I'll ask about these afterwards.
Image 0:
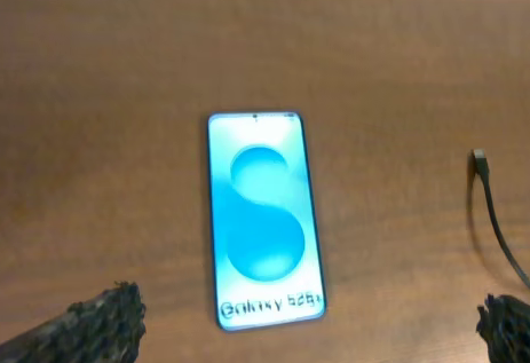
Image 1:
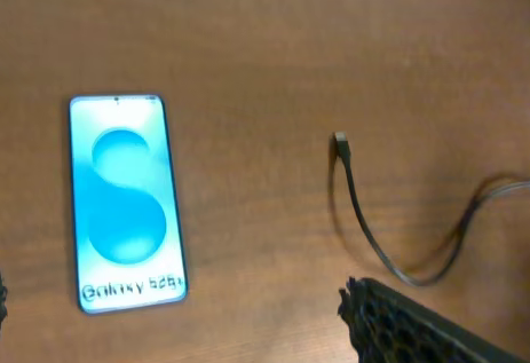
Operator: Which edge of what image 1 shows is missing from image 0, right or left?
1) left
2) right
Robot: 2
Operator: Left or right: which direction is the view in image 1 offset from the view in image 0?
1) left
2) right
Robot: 2
